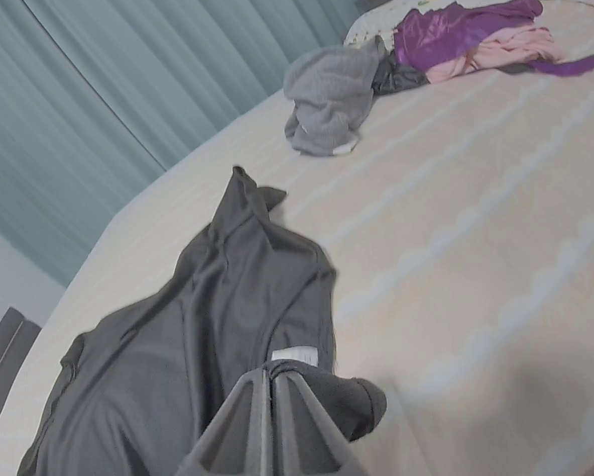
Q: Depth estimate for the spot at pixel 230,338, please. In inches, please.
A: I'd estimate 8.7 in.
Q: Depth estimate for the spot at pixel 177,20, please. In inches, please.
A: I'd estimate 40.6 in.
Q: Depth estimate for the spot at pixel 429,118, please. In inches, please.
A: I'd estimate 12.0 in.
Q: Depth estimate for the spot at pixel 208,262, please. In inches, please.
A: I'd estimate 12.3 in.
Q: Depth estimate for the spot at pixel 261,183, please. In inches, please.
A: I'd estimate 16.6 in.
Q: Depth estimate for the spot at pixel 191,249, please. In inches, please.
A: I'd estimate 12.9 in.
